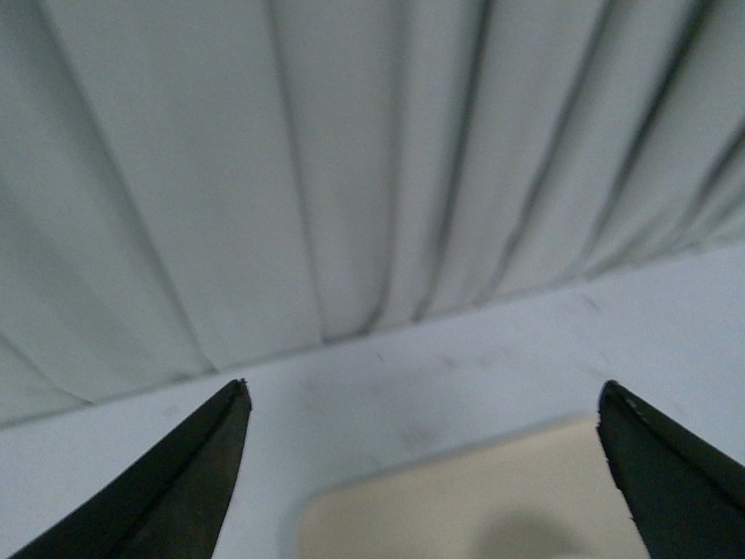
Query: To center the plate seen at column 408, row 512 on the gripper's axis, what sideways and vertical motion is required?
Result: Shift 1.7 cm to the right and 24.1 cm down.
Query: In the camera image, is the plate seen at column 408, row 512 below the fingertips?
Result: Yes.
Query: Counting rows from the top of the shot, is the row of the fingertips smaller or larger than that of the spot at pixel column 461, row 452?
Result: The row number is smaller for the fingertips.
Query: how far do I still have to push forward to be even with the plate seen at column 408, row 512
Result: 13.1 cm more.
